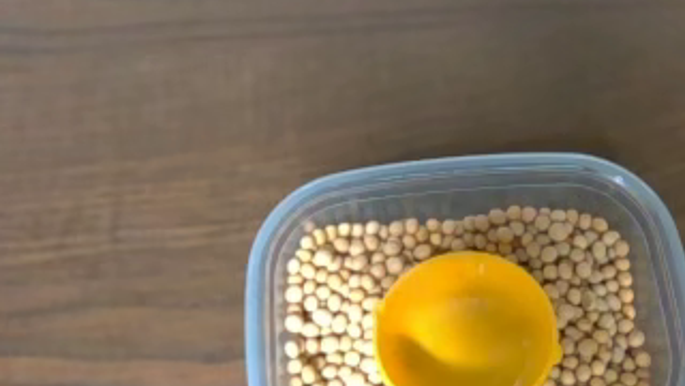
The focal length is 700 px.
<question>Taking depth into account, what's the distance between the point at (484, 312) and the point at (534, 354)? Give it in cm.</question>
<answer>approximately 2.5 cm</answer>
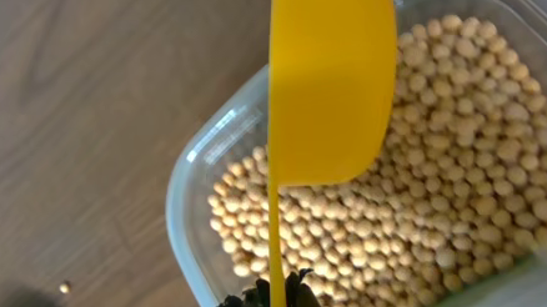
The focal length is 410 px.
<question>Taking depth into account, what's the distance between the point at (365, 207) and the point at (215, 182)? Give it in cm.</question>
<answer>approximately 6.5 cm</answer>
